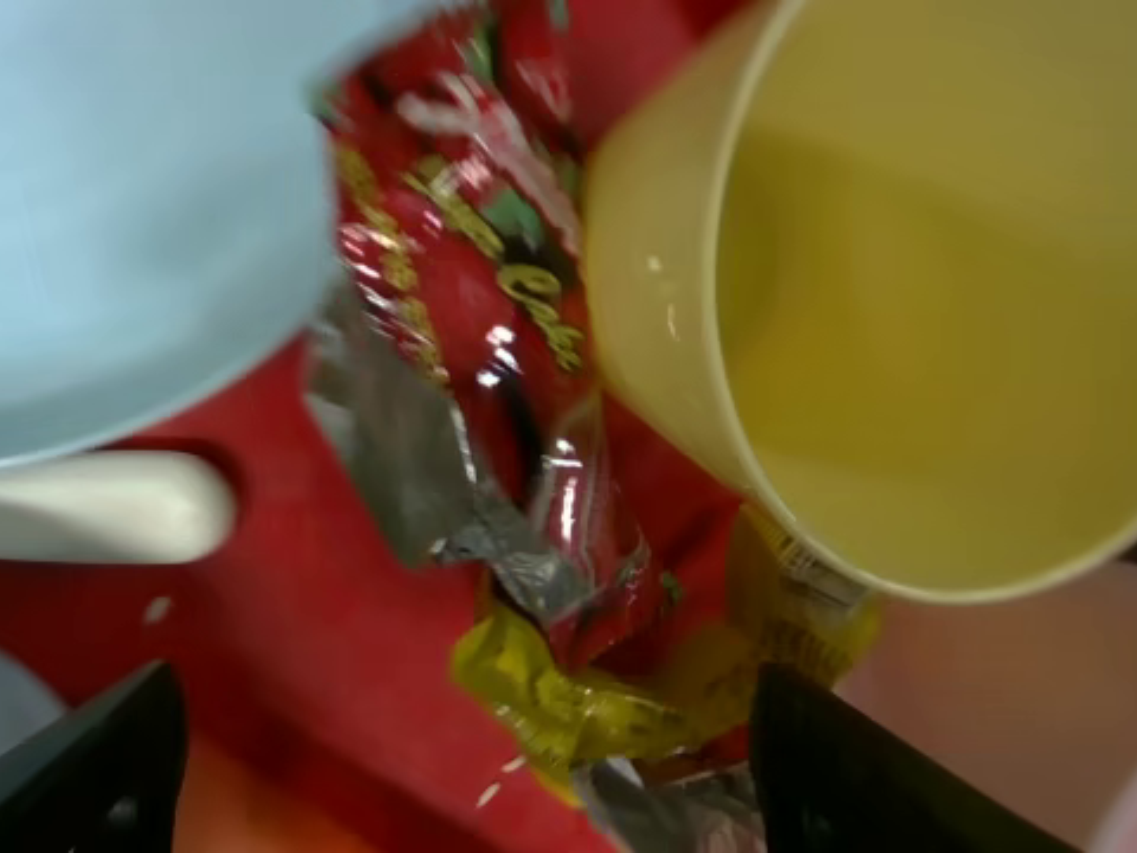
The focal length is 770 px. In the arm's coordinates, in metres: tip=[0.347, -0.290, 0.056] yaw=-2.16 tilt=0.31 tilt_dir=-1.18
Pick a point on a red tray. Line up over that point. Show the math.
Red tray: pixel (261, 640)
Where the gripper would land: (414, 534)
Offset right in the picture ≈ -0.031 m
Offset up in the picture ≈ -0.022 m
Picture right, in the arm's axes = (cos(yaw), sin(yaw)) = (cos(-2.16), sin(-2.16)) = (-0.556, -0.831)
Picture up, in the arm's axes = (-sin(yaw), cos(yaw)) = (0.831, -0.556)
Move = offset right * picture right + offset up * picture up = -0.031 * (-0.556, -0.831) + (-0.022) * (0.831, -0.556) = (-0.001, 0.038) m
Goal = tip + move = (0.347, -0.290) + (-0.001, 0.038) = (0.346, -0.252) m
Length of the move = sqrt((-0.001)^2 + 0.038^2) = 0.038 m
Lined up to begin with (within 0.02 m)? 0.038 >= 0.02, so no
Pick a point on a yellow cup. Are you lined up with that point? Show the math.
Yellow cup: pixel (924, 283)
Where the gripper would land: (414, 534)
Offset right in the picture ≈ 0.078 m
Offset up in the picture ≈ 0.051 m
Picture right, in the arm's axes = (cos(yaw), sin(yaw)) = (cos(-2.16), sin(-2.16)) = (-0.556, -0.831)
Picture up, in the arm's axes = (-sin(yaw), cos(yaw)) = (0.831, -0.556)
Move = offset right * picture right + offset up * picture up = 0.078 * (-0.556, -0.831) + 0.051 * (0.831, -0.556) = (-0.001, -0.093) m
Goal = tip + move = (0.347, -0.290) + (-0.001, -0.093) = (0.346, -0.383) m
Length of the move = sqrt((-0.001)^2 + (-0.093)^2) = 0.093 m
Lined up (within 0.02 m)? 0.093 >= 0.02, so no
